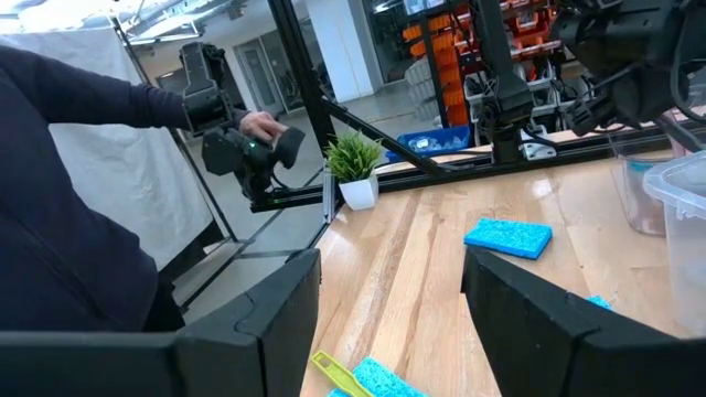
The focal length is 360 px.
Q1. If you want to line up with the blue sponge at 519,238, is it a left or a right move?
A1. right

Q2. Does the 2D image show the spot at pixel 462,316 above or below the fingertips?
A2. below

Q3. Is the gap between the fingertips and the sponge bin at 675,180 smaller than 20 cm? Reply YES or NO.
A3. NO

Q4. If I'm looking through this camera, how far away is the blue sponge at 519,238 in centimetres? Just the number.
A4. 48.5

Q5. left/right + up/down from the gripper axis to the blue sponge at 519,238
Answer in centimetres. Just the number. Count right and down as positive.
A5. 21.3, 16.3

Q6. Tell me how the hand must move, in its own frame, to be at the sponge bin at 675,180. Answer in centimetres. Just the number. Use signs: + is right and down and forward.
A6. 24.9, 2.9, 17.8

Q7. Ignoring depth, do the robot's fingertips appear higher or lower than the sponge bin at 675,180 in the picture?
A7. lower

